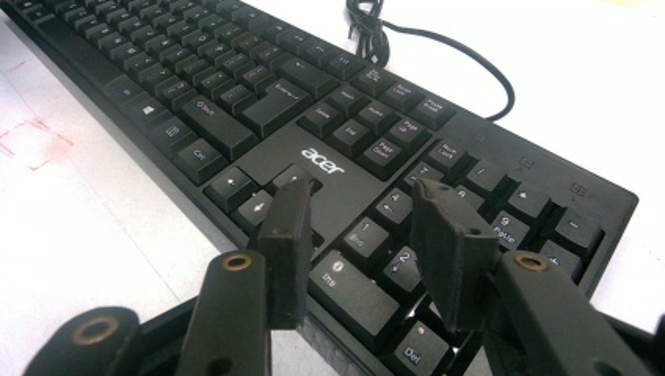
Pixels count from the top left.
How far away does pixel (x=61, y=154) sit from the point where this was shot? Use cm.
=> Looks like 18.7 cm.
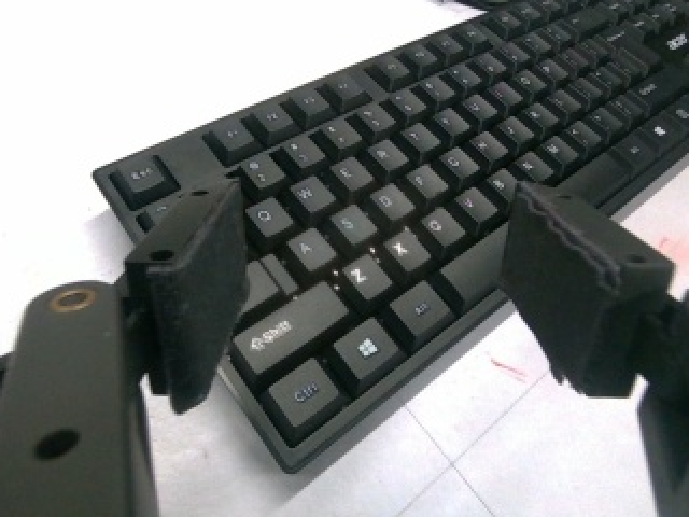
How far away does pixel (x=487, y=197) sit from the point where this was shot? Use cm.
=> Looks like 18.9 cm.
